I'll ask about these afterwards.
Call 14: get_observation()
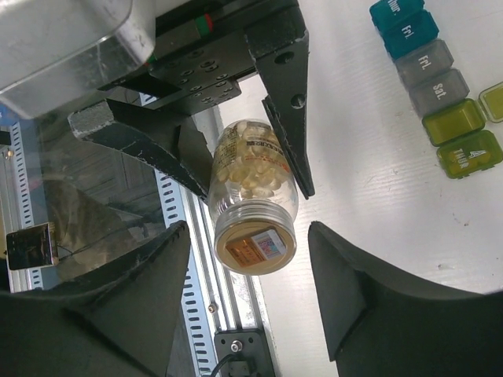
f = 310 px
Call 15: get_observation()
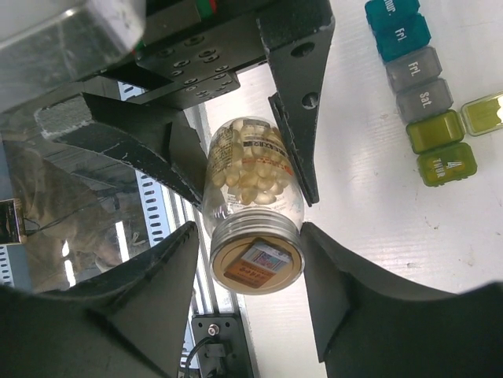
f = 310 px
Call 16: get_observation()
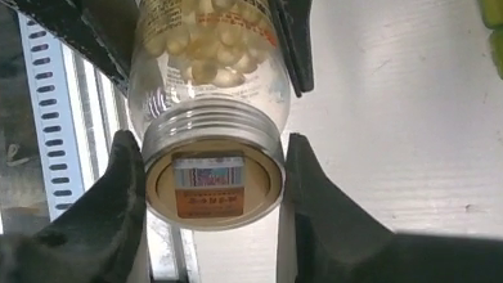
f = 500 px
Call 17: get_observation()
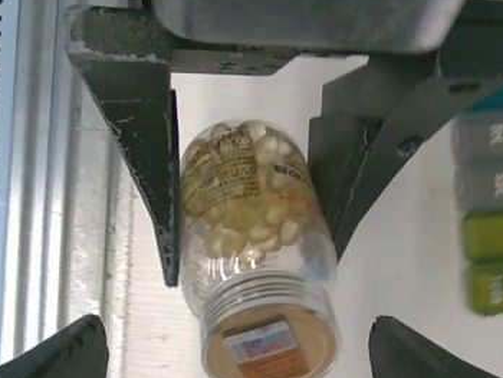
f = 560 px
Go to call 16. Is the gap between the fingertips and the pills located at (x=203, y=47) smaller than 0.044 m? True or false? true
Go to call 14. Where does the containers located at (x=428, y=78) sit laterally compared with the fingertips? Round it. 0.15 m to the right.
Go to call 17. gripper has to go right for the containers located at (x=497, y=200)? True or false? true
